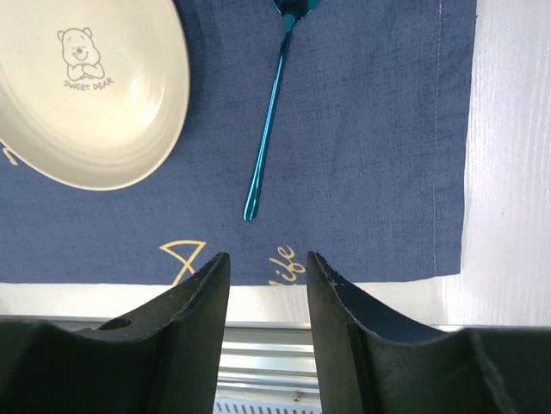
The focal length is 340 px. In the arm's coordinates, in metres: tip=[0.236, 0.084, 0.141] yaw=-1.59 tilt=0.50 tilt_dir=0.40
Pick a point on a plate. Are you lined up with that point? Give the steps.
Plate: pixel (95, 72)
Spot straight below the gripper: (304, 169)
Gap right in the picture: about -0.167 m
Gap up in the picture: about 0.069 m
Picture right, in the arm's axes = (cos(yaw), sin(yaw)) = (cos(-1.59), sin(-1.59)) = (-0.019, -1.000)
Picture up, in the arm's axes = (-sin(yaw), cos(yaw)) = (1.000, -0.019)
Move = gap right * picture right + gap up * picture up = -0.167 * (-0.019, -1.000) + 0.069 * (1.000, -0.019) = (0.072, 0.166) m
Target = tip + move = (0.236, 0.084) + (0.072, 0.166) = (0.308, 0.250) m
Distance to move = sqrt(0.072^2 + 0.166^2) = 0.181 m
Lined up (within 0.02 m)? 0.181 >= 0.02, so no
